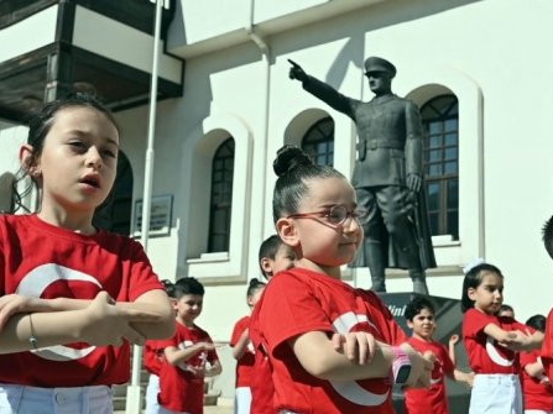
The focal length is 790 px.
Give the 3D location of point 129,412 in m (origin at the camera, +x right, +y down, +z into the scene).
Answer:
(-1.81, 2.52, 9.78)

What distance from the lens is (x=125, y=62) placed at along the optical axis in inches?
522

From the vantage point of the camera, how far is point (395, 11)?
11899 mm

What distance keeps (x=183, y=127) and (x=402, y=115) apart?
6786mm

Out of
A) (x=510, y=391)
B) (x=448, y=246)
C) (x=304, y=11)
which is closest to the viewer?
(x=510, y=391)

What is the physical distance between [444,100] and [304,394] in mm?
10047

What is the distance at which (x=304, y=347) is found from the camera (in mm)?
1877

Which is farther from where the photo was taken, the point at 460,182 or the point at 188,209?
the point at 188,209

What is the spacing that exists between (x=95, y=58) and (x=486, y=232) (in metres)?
6.68

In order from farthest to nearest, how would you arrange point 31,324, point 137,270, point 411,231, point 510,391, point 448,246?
1. point 448,246
2. point 411,231
3. point 510,391
4. point 137,270
5. point 31,324

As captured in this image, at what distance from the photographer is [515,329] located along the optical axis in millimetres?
5788

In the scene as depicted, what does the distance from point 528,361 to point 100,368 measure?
16.3 feet

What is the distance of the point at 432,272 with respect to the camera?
10.6 m

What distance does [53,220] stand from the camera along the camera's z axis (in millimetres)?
2019

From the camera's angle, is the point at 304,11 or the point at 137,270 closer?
the point at 137,270

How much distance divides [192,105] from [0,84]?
3329mm

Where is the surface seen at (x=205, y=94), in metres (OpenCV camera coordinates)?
(-1.25, -2.00, 14.07)

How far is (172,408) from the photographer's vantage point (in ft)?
18.5

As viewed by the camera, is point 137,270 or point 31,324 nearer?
point 31,324

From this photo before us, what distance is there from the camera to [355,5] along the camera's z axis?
12208 millimetres

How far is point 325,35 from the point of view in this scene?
41.5ft

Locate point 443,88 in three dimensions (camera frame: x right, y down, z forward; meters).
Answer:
(2.40, -1.71, 11.30)

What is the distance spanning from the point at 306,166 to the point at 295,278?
0.37 metres
